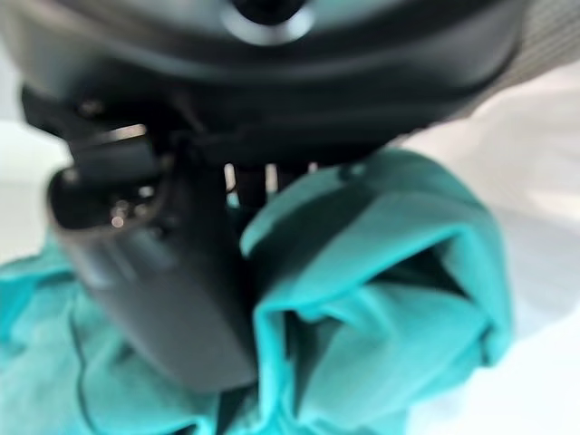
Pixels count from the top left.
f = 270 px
Q: The spot at pixel (235, 198) — depth?
Options: 22.6 cm | 11.9 cm
A: 11.9 cm
Q: At what distance from the camera does the spot at pixel (324, 162) appear?
Options: 16.6 cm | 7.8 cm
A: 7.8 cm
Q: Of the spot at pixel (238, 179) and the spot at pixel (261, 378), which sits deeper in the scene?
Options: the spot at pixel (261, 378) | the spot at pixel (238, 179)
A: the spot at pixel (238, 179)
Q: Is it the spot at pixel (156, 410) or the spot at pixel (450, 165) that's closer to the camera?
Options: the spot at pixel (450, 165) | the spot at pixel (156, 410)
A: the spot at pixel (156, 410)
Q: Between the spot at pixel (235, 198) and the spot at pixel (143, 43), what's the distance?
Options: 7.6 cm | 4.5 cm
A: 7.6 cm
Q: Checking: how far is the spot at pixel (450, 165) from the spot at pixel (238, 179)?
Options: 19.3 cm | 40.5 cm
A: 19.3 cm
